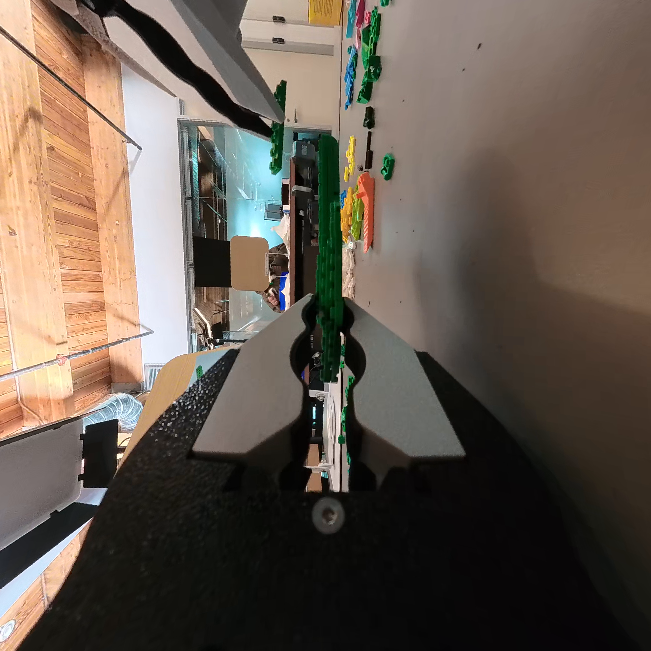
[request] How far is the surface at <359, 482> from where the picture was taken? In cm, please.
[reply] About 24.8 centimetres.
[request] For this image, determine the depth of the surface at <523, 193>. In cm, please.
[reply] About 7.9 centimetres.
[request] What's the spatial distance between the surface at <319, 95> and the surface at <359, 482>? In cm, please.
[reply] About 475.5 centimetres.
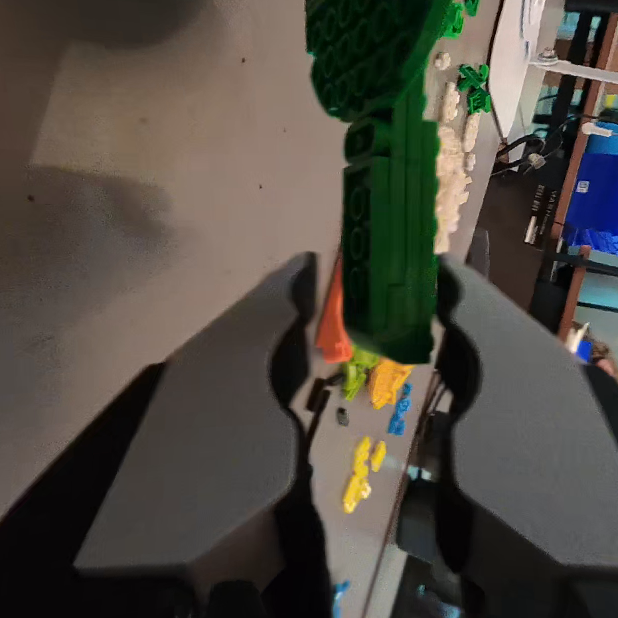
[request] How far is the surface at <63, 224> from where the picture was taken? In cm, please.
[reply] About 11.0 centimetres.
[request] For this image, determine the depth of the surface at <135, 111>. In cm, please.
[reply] About 11.7 centimetres.
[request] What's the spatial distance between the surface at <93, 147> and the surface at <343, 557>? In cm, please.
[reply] About 32.4 centimetres.
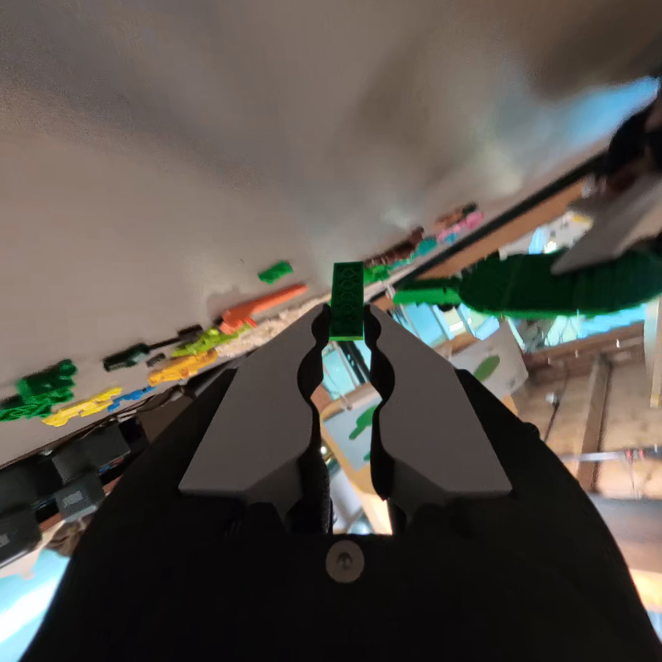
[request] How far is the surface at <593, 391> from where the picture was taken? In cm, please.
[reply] About 441.3 centimetres.
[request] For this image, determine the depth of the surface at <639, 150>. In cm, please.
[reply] About 18.5 centimetres.
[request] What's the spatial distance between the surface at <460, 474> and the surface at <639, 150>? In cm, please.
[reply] About 24.1 centimetres.
